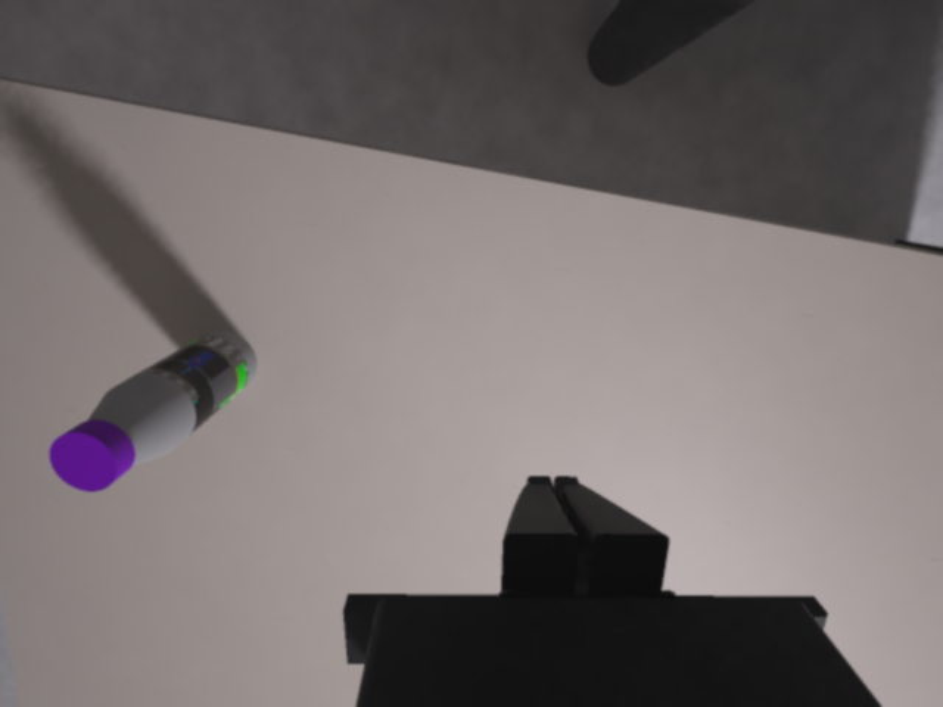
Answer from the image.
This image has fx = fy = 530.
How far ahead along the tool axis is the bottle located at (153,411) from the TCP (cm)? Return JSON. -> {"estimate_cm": 9.9}
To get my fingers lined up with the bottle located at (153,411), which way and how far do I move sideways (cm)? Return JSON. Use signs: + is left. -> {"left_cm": 18.0}
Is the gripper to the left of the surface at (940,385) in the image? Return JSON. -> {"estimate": true}
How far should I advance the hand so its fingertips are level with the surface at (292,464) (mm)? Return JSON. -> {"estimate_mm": 201}
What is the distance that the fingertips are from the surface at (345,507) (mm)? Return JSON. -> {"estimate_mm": 272}
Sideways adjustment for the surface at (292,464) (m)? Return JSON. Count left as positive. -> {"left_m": 0.154}
